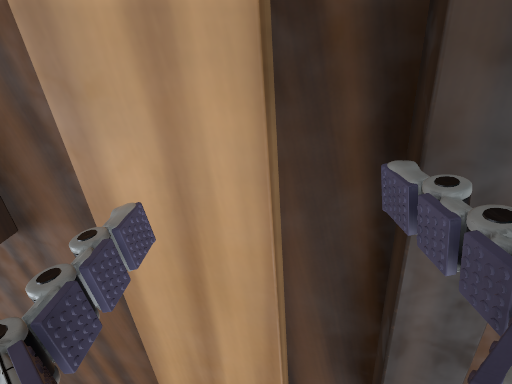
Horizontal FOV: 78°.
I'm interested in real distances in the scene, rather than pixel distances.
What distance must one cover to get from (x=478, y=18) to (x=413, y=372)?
0.700 feet

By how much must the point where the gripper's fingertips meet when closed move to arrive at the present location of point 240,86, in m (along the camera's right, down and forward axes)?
(-0.012, -0.056, 0.005)

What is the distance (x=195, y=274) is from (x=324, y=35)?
0.567ft

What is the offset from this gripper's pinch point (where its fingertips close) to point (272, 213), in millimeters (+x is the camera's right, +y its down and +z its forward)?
(5, 8, 40)

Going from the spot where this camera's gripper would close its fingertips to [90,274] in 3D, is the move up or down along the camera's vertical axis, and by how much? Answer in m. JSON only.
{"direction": "down", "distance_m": 0.024}

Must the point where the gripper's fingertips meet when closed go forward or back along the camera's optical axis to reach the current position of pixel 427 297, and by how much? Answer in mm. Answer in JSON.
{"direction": "forward", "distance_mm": 31}

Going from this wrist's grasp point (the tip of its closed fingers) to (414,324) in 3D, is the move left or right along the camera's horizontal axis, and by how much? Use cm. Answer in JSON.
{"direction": "right", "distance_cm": 9.2}

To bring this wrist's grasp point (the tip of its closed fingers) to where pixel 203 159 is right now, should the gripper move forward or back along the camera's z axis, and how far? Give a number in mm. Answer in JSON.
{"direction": "forward", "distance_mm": 30}

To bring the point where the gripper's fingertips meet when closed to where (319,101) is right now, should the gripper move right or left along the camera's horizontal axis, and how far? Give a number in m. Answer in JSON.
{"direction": "right", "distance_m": 0.031}

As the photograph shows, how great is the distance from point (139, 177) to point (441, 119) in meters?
0.16

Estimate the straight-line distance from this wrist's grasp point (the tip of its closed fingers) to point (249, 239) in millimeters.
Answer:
58

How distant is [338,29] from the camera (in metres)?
0.16

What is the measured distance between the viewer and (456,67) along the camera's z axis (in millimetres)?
121

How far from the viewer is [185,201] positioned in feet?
0.65

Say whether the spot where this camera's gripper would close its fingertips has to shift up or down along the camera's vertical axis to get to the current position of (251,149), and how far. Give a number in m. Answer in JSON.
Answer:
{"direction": "up", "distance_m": 0.028}

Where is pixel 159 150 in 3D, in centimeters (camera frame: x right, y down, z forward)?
(-5.6, -2.4, 18.3)

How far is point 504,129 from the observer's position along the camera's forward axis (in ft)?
0.42

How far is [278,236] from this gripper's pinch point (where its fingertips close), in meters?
0.07

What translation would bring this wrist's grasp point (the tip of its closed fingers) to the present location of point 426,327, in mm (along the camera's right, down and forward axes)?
(99, 77, 43)

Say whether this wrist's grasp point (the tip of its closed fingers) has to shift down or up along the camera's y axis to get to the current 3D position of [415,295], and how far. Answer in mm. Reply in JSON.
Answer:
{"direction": "down", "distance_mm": 54}
